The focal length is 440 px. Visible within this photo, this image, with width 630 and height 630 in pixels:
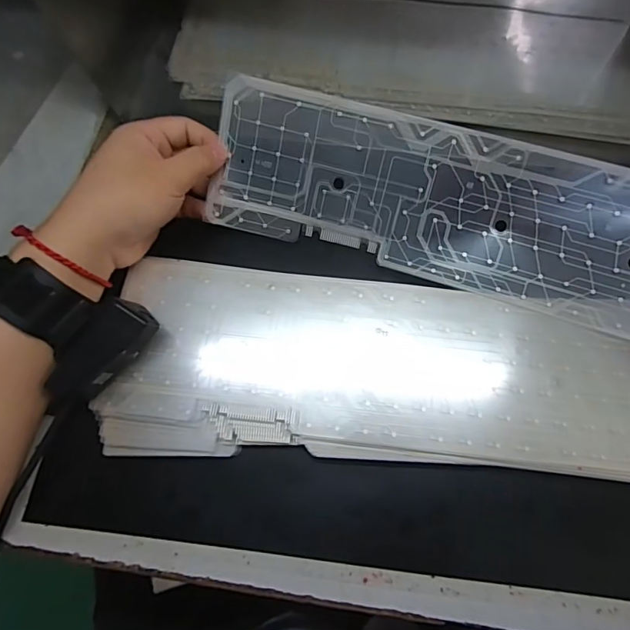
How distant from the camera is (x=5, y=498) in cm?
30.2

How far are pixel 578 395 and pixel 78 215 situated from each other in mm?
354

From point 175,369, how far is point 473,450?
0.208 m

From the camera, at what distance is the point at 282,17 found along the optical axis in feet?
1.393

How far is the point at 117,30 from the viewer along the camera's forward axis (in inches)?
16.00

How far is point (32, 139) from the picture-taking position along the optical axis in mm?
416

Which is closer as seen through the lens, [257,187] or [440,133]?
[440,133]

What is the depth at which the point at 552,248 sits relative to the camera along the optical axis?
0.298 metres

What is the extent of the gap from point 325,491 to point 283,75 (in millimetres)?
348

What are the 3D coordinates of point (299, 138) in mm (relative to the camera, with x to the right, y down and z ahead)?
(-10, -133, 322)

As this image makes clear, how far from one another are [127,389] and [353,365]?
0.155 m

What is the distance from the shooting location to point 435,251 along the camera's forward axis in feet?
1.057

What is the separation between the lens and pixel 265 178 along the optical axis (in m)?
0.338

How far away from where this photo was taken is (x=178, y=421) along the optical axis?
12.09 inches

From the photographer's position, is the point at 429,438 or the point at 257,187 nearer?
the point at 429,438

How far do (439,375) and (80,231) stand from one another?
10.05 inches

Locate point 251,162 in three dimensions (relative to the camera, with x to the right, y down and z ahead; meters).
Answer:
(-0.047, -0.118, 0.336)

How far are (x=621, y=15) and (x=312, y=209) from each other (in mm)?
364

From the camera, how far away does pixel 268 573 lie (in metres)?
0.295

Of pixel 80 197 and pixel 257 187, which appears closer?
pixel 80 197

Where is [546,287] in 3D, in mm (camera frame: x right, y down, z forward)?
(169, -20, 302)
